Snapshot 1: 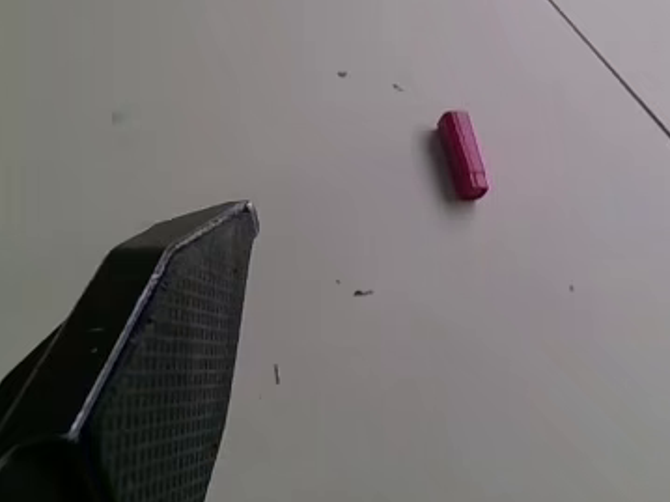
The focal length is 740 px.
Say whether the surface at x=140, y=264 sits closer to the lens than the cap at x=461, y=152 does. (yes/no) Yes
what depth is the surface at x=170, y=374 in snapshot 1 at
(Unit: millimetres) Roughly 76 millimetres
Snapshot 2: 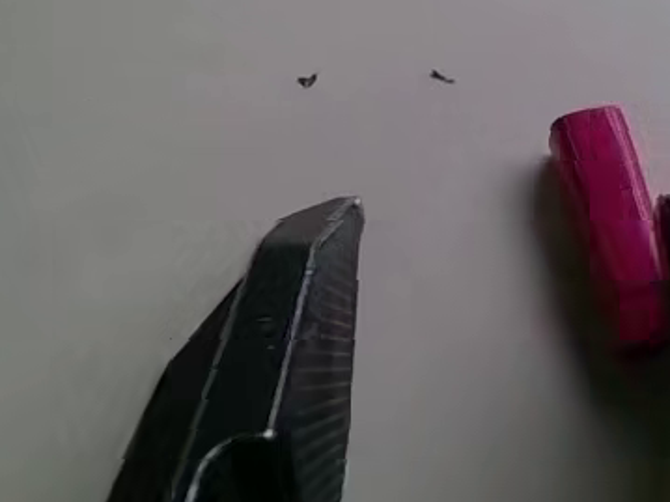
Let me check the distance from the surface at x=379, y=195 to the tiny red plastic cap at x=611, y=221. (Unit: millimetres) Roughly 35 millimetres
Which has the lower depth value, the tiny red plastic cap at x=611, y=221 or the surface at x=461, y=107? The tiny red plastic cap at x=611, y=221
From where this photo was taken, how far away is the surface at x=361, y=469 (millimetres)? Roughly 90 millimetres
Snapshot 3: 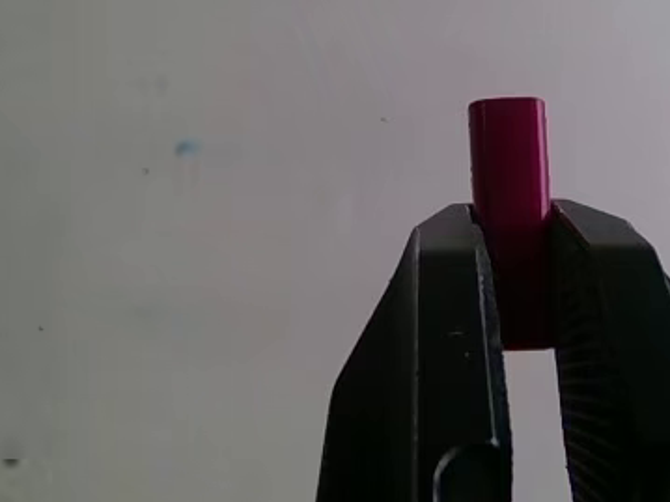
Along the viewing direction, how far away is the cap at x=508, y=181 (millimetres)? Roughly 91 millimetres
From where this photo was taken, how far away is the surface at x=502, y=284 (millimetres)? Roughly 89 millimetres
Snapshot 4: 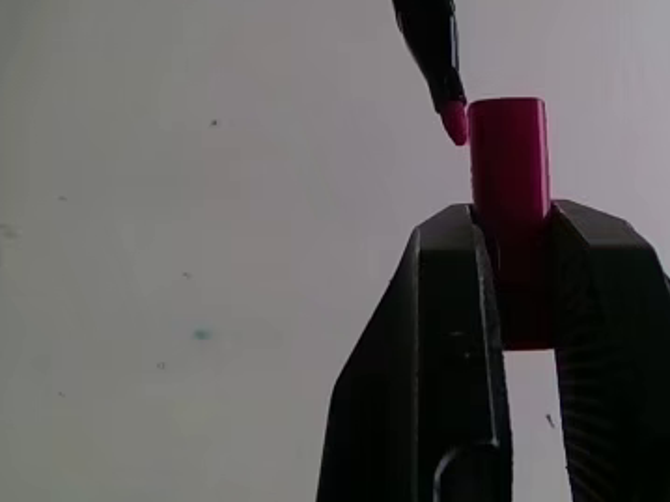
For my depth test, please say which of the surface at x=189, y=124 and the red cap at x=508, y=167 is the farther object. The surface at x=189, y=124
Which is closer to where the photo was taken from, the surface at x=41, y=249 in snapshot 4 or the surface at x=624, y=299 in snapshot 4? The surface at x=624, y=299 in snapshot 4
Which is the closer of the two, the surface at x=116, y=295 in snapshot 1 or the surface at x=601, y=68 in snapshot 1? The surface at x=116, y=295 in snapshot 1
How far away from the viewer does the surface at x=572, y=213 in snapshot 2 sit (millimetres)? Roughly 103 millimetres
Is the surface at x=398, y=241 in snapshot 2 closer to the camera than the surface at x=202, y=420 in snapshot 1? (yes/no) No
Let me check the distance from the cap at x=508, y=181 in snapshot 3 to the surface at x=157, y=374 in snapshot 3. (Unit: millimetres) Roughly 97 millimetres
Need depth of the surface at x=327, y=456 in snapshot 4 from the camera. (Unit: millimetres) Roughly 64 millimetres
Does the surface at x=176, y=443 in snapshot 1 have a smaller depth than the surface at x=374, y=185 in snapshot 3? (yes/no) Yes
